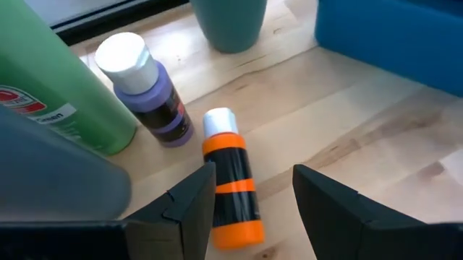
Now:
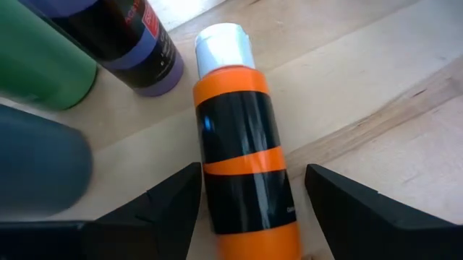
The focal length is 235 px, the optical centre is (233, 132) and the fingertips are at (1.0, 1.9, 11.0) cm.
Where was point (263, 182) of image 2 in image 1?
[243, 197]
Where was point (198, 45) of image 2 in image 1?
[205, 119]
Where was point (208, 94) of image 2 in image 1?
[211, 148]
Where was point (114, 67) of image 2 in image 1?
[157, 131]
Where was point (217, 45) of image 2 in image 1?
[216, 120]
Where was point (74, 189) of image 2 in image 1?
[117, 206]
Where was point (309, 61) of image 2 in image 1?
[271, 127]
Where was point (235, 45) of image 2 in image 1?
[227, 120]
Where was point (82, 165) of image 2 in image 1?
[124, 191]
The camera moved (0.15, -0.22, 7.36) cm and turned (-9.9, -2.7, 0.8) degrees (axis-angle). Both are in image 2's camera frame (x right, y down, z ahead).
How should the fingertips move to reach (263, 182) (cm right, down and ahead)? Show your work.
Same point in image 1: (243, 197)
Lens distortion: small
Without the rotation = (243, 197) rotated by (9.9, 2.7, -0.8) degrees = (254, 155)
Parallax in y = 155 - 182 = -27 px
Pixels from centre = 155 - 132 = 23 px
Depth = (focal length × move down - pixels from centre × move ahead) / parallax = (235 × (-0.22) - 23 × 7.36) / (-27) = (-51.7 - 169.28) / (-27) = -220.98 / (-27) = 8.2 cm
Right of the camera = (x - centre x) × depth / focal length = (263 - 233) × 8.2 / 235 = 1.0 cm
Down from the camera = (y - centre y) × depth / focal length = (182 - 132) × 8.2 / 235 = 1.7 cm
From the fingertips = (right, down, depth) - fingertips = (1.0, 1.7, 8.2) - (1.0, 1.9, 11.0) = (0.0, -0.2, -2.8) cm
Would closing now pinch that exact spot? maybe
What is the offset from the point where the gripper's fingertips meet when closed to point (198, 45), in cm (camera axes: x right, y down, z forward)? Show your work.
Same point in image 1: (205, 119)
Lens distortion: small
Without the rotation = (205, 119) rotated by (9.9, 2.7, -0.8) degrees = (215, 78)
Parallax in y = 78 - 45 = 33 px
Pixels from centre = 78 - 132 = -54 px
Depth = (focal length × move down - pixels from centre × move ahead) / parallax = (235 × (-0.22) - (-54) × 7.36) / 33 = (-51.7 - (-397.44)) / 33 = 345.74 / 33 = 10.5 cm
Right of the camera = (x - centre x) × depth / focal length = (198 - 233) × 10.5 / 235 = -1.6 cm
Down from the camera = (y - centre y) × depth / focal length = (45 - 132) × 10.5 / 235 = -3.9 cm
From the fingertips = (right, down, depth) - fingertips = (-1.6, -3.9, 10.5) - (1.0, 1.9, 11.0) = (-2.6, -5.8, -0.5) cm
Would closing now pinch that exact spot? no
